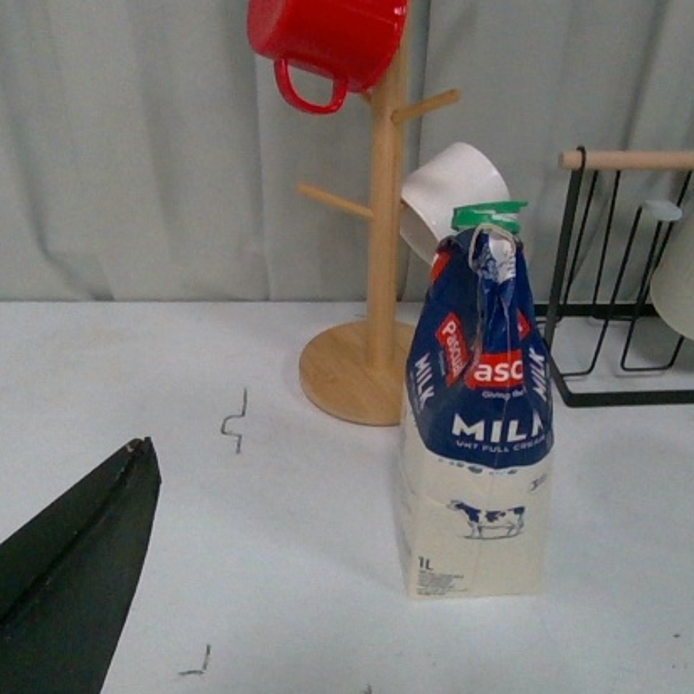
- Would you say the milk located at (481, 414) is left or right of the gripper? Answer in JSON.
- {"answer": "right"}
- What distance along the pointing axis separates the jaws from the milk located at (481, 414), in metres? Answer in JSON.
- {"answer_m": 0.154}
